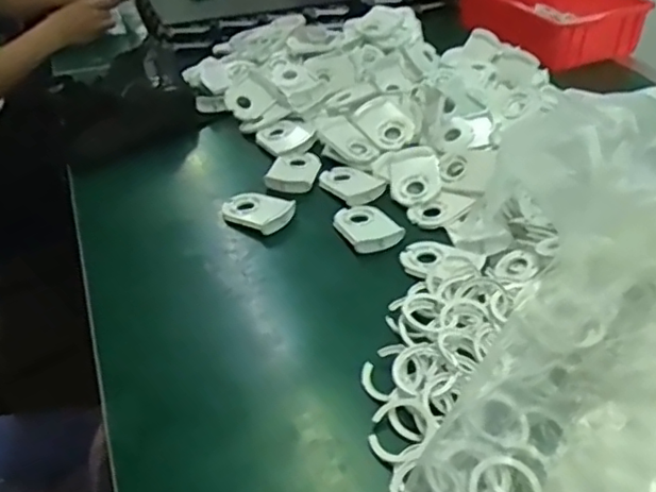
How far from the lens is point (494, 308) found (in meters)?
0.578

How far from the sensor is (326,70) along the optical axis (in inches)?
37.67

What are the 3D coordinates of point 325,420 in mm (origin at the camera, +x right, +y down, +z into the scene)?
(-2, 139, 495)

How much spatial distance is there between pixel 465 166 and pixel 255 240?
0.265 metres

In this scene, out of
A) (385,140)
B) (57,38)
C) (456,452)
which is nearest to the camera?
(456,452)

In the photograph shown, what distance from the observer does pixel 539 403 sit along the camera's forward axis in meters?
0.486

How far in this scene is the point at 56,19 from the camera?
3.612ft

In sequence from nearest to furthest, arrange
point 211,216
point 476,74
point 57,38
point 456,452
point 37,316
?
point 456,452, point 211,216, point 476,74, point 57,38, point 37,316

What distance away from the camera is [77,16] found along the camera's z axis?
3.659 feet

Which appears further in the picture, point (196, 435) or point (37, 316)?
point (37, 316)

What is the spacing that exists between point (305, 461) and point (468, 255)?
27.8 cm

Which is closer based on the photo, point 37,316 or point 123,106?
point 123,106

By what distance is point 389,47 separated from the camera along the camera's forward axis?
984 mm

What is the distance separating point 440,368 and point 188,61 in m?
0.754

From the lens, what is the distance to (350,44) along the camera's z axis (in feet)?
3.245

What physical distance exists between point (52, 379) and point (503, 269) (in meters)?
1.290

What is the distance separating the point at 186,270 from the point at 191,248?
32 millimetres

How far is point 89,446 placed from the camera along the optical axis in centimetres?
122.2

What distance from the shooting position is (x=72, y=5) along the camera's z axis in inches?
42.29

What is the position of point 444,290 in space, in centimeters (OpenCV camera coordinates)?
(11.3, 4.3, 60.6)

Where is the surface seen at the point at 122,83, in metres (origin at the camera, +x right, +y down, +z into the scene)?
(-0.303, -0.240, 0.929)

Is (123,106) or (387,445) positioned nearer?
(387,445)

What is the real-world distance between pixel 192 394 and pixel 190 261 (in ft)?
0.517
